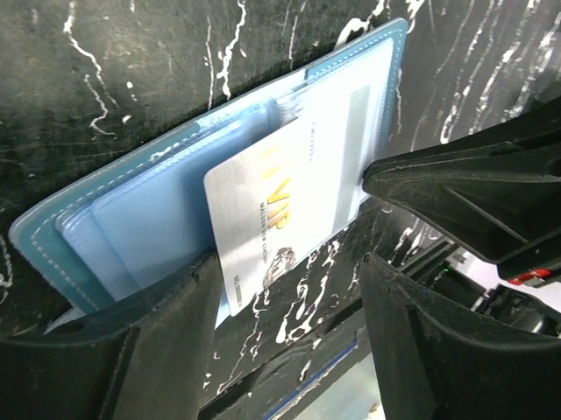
How do the surface at (x=41, y=166) and the silver credit card located at (x=280, y=206) compare, which is closer to the camera? Answer: The surface at (x=41, y=166).
distance camera the surface at (x=95, y=23)
Measure in millimetres. Answer: 88 mm.
From where this photo was taken, how far away is the surface at (x=54, y=44), in millimetres? Answer: 85 mm.
What depth would a depth sensor at the camera report for the surface at (x=146, y=171), in millimetres? Answer: 111 mm.
